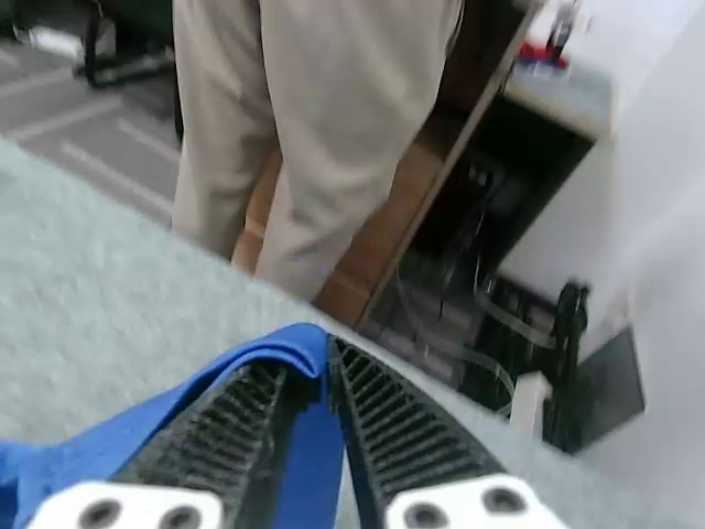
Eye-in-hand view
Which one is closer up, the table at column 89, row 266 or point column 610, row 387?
The table at column 89, row 266
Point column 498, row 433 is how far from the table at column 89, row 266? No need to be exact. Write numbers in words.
Thirty-six centimetres
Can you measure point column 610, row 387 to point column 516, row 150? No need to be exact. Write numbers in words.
Fifty-four centimetres
